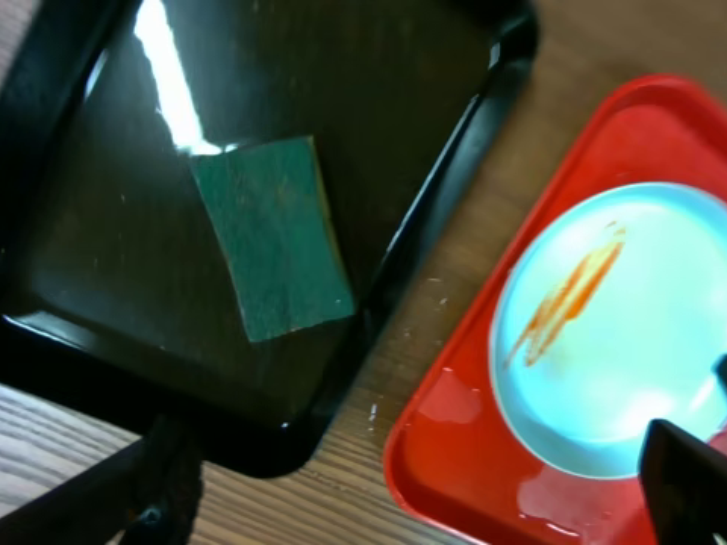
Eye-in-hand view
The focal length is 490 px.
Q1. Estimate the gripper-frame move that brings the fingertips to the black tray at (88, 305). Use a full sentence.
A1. The gripper should go 17.0 cm to the left, 5.3 cm down and 14.7 cm forward.

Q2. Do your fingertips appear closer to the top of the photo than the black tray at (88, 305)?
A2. No.

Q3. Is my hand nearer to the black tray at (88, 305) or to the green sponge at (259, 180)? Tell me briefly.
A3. It would be the green sponge.

